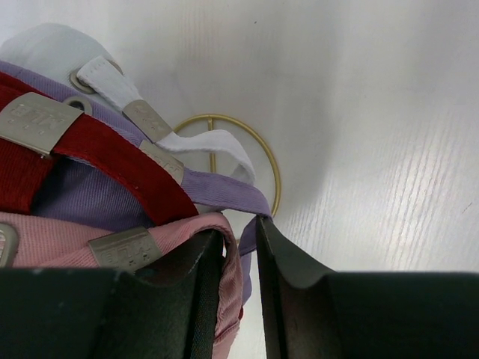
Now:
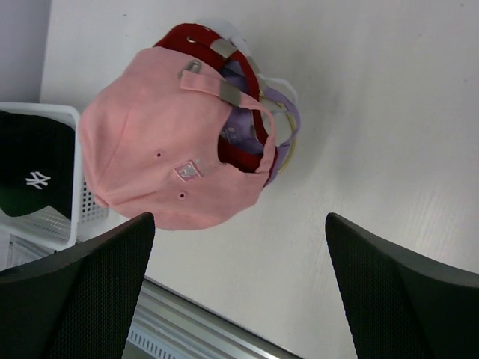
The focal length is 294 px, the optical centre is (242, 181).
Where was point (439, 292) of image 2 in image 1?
on the gripper
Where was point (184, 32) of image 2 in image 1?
moved
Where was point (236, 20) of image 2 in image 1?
out of view
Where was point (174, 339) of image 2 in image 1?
out of view
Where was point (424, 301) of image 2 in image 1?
on the gripper
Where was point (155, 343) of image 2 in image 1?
out of view
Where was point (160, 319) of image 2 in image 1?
out of view
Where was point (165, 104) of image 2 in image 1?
out of view
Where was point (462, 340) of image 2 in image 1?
on the gripper
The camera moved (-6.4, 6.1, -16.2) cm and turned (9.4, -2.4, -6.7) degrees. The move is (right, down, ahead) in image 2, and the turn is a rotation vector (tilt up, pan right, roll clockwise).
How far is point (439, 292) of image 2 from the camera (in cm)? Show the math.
Same point in image 1: it moves with the camera, so can't triangulate
Depth ~ 6.3 cm
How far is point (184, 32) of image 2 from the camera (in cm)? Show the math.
Same point in image 1: it moved, so can't triangulate
Depth ~ 26.5 cm
